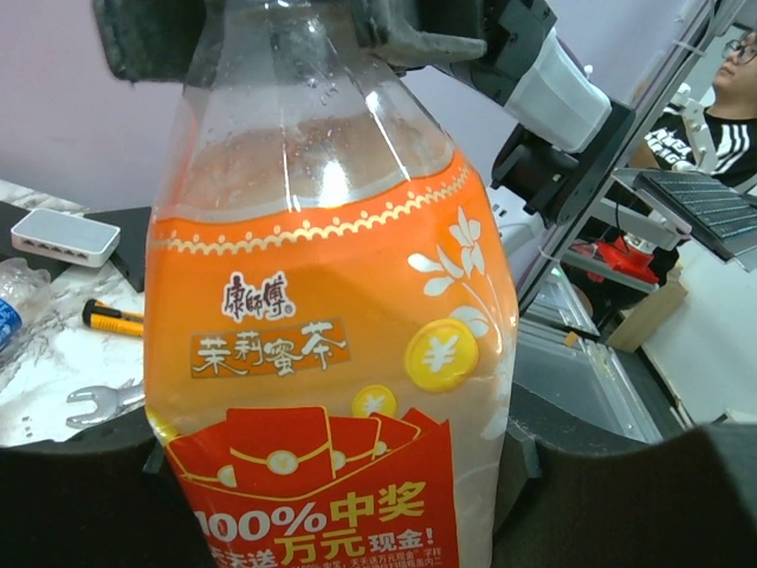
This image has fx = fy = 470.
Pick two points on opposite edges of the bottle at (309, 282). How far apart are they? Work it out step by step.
Physical span ≈ 6.0 cm
Opposite edges: (147, 282), (513, 284)
Apparent span = √((513 - 147)² + (284 - 282)²) = 366 px
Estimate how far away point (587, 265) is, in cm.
131.0
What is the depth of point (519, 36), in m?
0.247
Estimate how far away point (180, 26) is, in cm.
8.8
